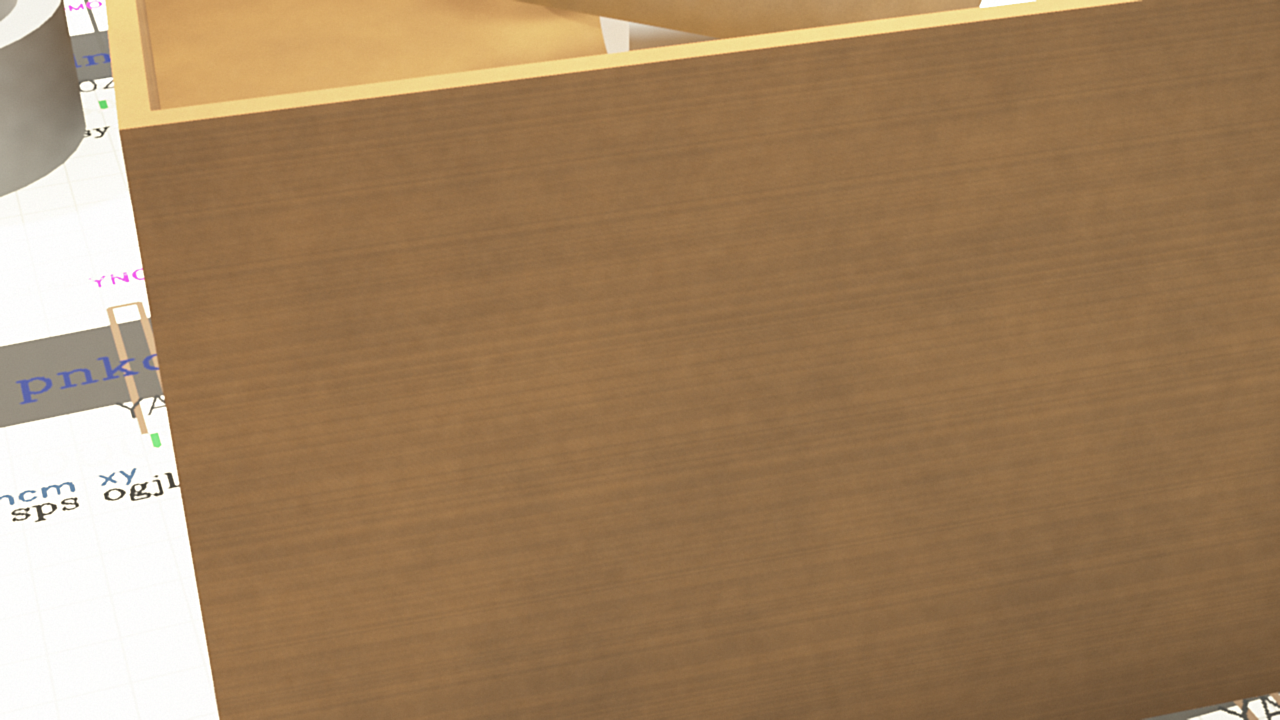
Relative to the camera, pixel (x=284, y=495) sits at a depth of 375 millimeters.
Relative to the camera, pixel (x=411, y=523) sits at a depth of 385 millimeters.
Relative to the camera, pixel (x=923, y=190) sits at a depth of 375 millimeters.
